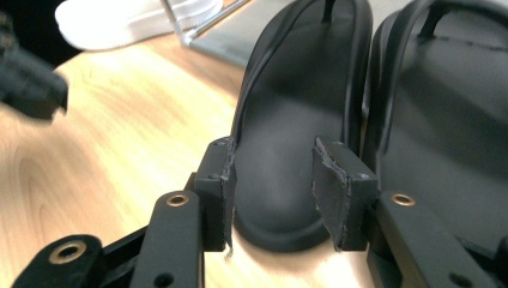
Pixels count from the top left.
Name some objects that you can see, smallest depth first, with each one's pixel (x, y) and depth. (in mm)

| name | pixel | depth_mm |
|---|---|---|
| black flip-flop | [303, 81] | 220 |
| white shoe | [84, 24] | 393 |

